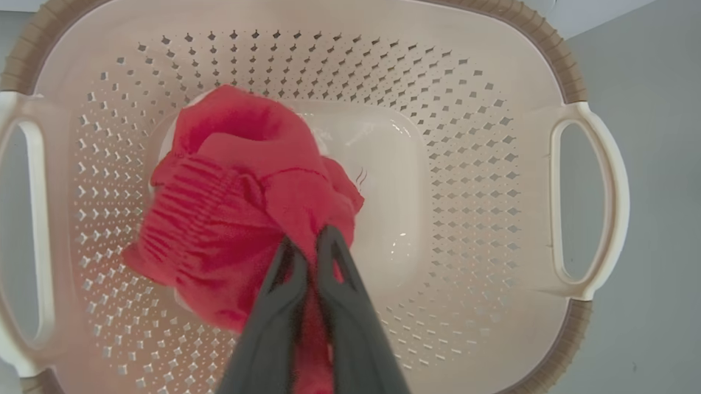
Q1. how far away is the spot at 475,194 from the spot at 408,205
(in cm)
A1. 5.6 cm

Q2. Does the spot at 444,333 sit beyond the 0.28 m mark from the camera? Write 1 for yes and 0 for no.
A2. 0

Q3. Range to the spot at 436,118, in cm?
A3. 25.4 cm

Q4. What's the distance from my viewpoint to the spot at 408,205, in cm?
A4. 28.0 cm

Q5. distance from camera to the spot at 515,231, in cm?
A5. 21.7 cm

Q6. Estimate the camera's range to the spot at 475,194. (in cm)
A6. 23.8 cm

